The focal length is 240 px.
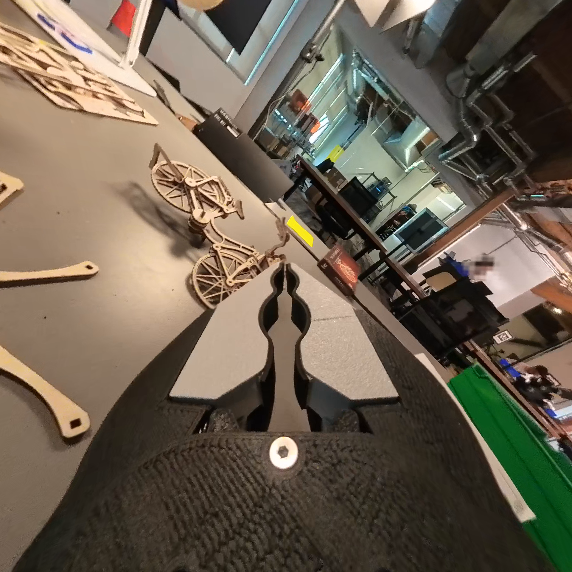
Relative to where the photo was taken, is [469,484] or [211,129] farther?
[211,129]

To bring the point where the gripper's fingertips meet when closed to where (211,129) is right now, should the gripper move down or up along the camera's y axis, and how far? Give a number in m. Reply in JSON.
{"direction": "up", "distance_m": 0.360}

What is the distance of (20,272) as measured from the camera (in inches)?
4.67

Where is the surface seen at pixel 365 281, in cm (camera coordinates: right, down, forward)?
(142.0, -7.2, 429.2)

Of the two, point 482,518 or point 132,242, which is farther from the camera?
point 132,242

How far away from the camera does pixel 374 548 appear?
0.038m

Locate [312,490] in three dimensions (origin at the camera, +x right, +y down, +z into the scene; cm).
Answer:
(0.5, 3.8, 4.5)

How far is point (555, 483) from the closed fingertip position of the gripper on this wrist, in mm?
352

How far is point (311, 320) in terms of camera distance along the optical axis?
0.091m

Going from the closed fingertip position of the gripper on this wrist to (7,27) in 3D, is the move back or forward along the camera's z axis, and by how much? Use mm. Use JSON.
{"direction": "forward", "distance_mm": 100}

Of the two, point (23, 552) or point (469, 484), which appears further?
point (23, 552)

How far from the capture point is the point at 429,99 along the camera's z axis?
155.74 inches

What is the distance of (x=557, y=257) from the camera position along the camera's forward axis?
478.1cm

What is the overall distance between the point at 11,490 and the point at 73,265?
0.109 m

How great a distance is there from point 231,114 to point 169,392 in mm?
5772

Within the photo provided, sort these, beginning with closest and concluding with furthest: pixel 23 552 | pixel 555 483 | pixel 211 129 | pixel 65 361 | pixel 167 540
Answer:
pixel 167 540, pixel 23 552, pixel 65 361, pixel 555 483, pixel 211 129

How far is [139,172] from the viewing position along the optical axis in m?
0.257

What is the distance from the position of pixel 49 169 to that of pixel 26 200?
4.6 centimetres

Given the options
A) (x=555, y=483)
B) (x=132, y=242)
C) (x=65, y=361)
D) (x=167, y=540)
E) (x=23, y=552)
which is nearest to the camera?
(x=167, y=540)

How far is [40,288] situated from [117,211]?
0.098 metres

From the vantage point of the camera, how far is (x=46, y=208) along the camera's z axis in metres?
0.155

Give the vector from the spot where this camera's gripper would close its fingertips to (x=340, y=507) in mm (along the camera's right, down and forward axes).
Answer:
(10, 53, -110)

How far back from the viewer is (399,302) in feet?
7.116

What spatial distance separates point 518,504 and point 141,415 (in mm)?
337

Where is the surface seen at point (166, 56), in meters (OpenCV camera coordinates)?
(-1.463, -2.817, 2.949)

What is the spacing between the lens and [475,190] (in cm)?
498.5

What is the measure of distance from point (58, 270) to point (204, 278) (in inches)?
3.84
